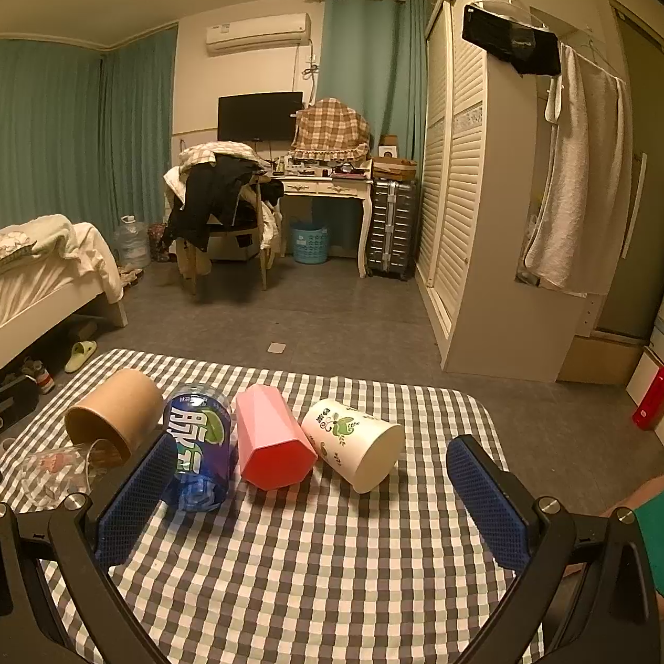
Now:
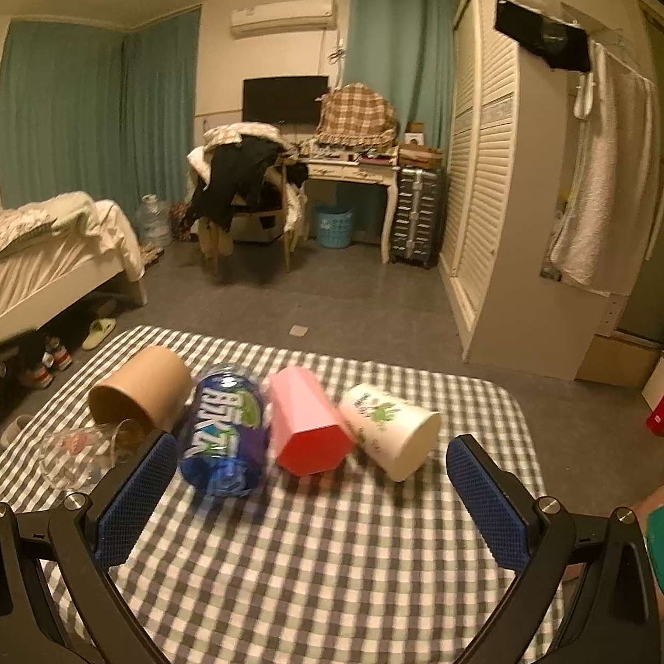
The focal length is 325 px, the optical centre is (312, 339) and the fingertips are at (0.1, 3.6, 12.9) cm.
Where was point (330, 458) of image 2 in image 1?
[293, 472]
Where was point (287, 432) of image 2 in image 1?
[250, 448]
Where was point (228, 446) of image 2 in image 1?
[192, 462]
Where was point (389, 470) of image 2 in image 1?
[352, 483]
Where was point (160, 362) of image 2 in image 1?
[130, 383]
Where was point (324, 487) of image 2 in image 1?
[290, 500]
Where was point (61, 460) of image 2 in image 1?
[42, 479]
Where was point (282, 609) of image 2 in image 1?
[251, 617]
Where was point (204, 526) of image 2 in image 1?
[176, 539]
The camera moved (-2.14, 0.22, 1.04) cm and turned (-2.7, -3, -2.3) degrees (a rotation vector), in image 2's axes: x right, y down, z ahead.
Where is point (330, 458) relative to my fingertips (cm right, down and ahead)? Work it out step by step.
Same point in image 1: (293, 472)
Lens distortion: too large to triangulate
Depth ≈ 26.4 cm
Right of the camera ≈ 1.6 cm
Down from the camera ≈ 10.1 cm
From the fingertips = (right, down, depth) − fingertips = (1.6, 10.1, 26.4) − (0.1, 3.6, 12.9) = (1.5, 6.5, 13.5) cm
Between the fingers? no
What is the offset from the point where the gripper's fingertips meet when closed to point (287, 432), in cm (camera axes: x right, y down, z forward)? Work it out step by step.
Same point in image 1: (250, 448)
Lens distortion: too large to triangulate
Depth ≈ 24.3 cm
Right of the camera ≈ -1.9 cm
Down from the camera ≈ 7.2 cm
From the fingertips = (right, down, depth) − fingertips = (-1.9, 7.2, 24.3) − (0.1, 3.6, 12.9) = (-2.0, 3.6, 11.4) cm
Between the fingers? no
